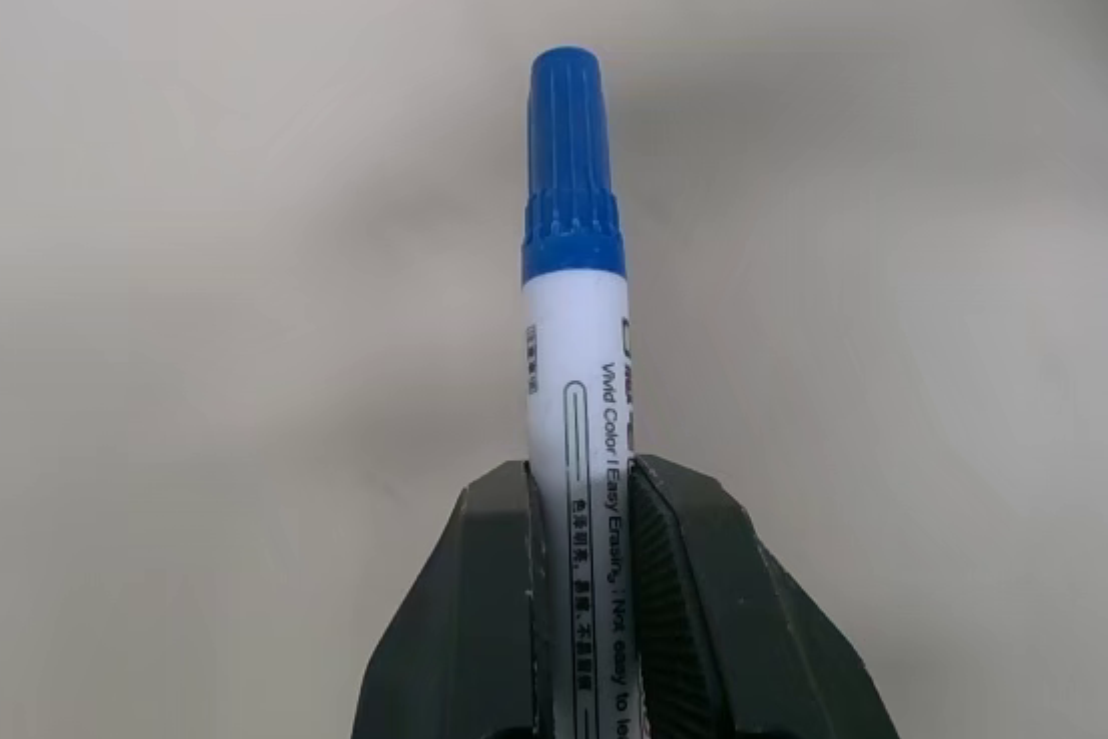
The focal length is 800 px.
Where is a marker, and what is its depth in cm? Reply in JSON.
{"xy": [574, 251], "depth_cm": 9.4}
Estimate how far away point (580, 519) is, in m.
0.089
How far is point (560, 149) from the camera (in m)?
0.099
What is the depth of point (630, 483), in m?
0.090
